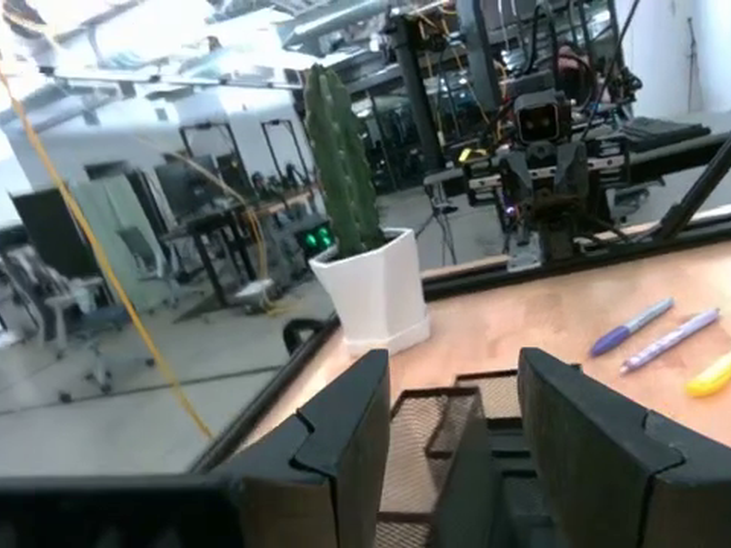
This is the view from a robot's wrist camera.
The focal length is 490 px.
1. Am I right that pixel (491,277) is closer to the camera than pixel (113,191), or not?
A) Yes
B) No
A) Yes
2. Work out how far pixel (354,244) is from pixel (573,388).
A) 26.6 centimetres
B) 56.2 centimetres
B) 56.2 centimetres
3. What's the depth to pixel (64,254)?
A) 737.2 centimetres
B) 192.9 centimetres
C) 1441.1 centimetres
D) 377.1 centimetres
D) 377.1 centimetres
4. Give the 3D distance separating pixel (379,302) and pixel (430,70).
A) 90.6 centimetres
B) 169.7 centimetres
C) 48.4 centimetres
A) 90.6 centimetres
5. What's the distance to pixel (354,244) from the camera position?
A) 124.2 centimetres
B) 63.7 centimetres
B) 63.7 centimetres
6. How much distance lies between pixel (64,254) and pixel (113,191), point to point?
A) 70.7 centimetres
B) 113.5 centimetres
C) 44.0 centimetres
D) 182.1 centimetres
B) 113.5 centimetres
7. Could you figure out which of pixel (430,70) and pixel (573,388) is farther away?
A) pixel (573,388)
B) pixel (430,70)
B) pixel (430,70)
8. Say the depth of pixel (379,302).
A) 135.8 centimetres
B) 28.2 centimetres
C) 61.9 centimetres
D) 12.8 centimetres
C) 61.9 centimetres
